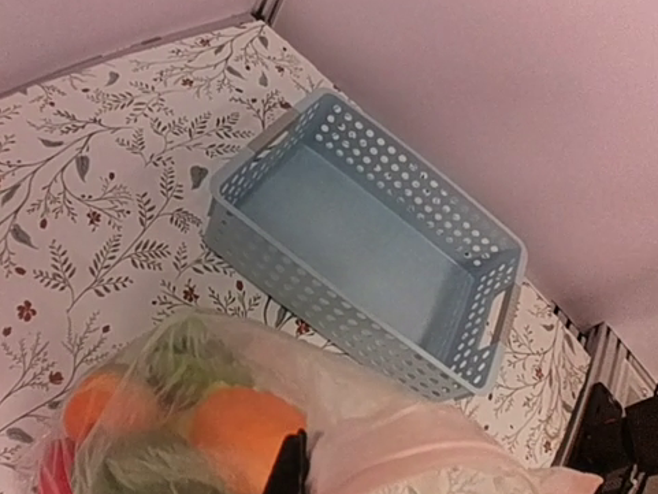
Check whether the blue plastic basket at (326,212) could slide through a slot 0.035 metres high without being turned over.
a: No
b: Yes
a
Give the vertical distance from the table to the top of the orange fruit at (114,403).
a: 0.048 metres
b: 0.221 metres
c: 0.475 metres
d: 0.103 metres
d
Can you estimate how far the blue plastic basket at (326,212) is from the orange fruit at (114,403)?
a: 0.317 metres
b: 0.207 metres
a
